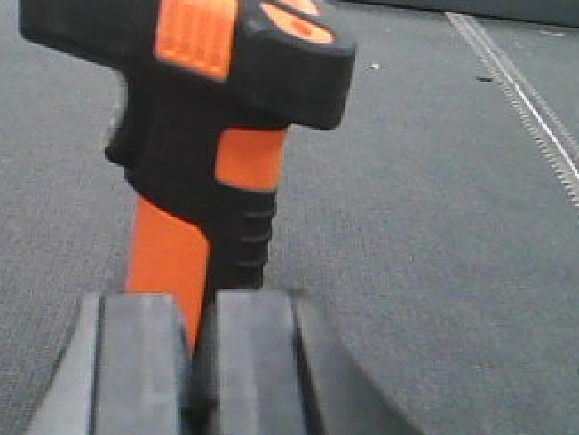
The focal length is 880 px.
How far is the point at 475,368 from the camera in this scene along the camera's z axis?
39.0cm

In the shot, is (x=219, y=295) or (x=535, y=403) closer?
(x=219, y=295)

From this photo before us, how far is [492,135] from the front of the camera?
0.630m

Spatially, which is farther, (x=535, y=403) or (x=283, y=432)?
(x=535, y=403)

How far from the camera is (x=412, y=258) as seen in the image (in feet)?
1.516

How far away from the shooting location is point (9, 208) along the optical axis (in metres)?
0.439

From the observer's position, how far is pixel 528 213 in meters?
0.531

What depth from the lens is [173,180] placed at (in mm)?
260

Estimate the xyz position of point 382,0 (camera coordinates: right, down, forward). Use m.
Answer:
(0.097, -0.223, 0.907)

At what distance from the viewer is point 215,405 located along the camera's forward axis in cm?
9.3

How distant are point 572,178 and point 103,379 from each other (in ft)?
1.738

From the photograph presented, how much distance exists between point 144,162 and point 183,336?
158mm

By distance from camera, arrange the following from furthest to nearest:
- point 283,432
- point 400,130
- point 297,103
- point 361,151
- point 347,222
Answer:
point 400,130
point 361,151
point 347,222
point 297,103
point 283,432

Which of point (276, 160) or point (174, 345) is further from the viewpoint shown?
point (276, 160)

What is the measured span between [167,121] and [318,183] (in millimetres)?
277

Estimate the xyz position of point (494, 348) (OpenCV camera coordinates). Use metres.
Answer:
(0.088, 0.056, 0.405)

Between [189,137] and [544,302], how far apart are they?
0.253m

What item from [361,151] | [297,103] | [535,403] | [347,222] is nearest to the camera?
[297,103]

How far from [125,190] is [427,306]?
16.9 cm

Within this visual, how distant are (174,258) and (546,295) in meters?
0.237

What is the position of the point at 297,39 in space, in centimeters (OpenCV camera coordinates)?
(0.2, -4.7, 23.1)

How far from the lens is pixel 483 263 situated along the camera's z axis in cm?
47.0

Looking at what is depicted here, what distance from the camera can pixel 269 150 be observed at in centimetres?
25.9
